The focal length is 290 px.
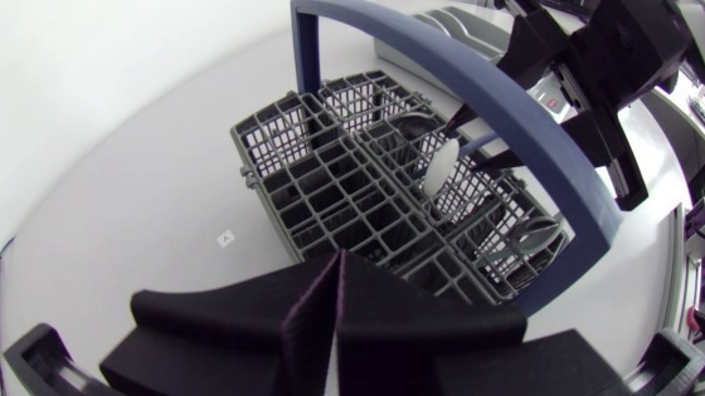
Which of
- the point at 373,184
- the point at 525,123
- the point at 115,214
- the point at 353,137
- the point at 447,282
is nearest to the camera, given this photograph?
the point at 525,123

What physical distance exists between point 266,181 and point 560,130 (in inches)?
6.13

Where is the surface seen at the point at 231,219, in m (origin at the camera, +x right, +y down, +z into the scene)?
(-0.136, 0.025, 0.299)

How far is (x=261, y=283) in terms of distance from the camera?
0.065 metres

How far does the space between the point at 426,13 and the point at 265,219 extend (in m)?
0.518

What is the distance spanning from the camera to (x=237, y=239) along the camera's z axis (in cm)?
28.6

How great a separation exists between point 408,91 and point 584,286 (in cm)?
29.2

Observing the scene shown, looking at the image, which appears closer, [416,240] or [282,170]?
[416,240]

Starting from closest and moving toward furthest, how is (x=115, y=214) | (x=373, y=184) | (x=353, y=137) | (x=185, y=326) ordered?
(x=185, y=326)
(x=373, y=184)
(x=353, y=137)
(x=115, y=214)

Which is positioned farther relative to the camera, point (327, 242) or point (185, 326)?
point (327, 242)

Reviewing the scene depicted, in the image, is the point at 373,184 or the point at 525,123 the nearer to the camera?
the point at 525,123

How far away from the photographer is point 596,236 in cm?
6.0

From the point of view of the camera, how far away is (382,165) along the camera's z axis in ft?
0.564

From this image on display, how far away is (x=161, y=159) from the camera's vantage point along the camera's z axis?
1.164 ft

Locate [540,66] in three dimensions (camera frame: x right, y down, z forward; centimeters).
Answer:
(10.6, -7.3, 12.2)

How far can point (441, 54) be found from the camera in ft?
0.263

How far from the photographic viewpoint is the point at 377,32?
0.098 meters

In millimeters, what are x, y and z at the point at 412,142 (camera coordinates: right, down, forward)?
(38, -35, 178)

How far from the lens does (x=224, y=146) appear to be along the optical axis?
362 millimetres

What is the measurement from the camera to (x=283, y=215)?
0.531 ft

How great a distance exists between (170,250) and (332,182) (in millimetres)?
239

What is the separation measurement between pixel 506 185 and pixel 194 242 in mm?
306
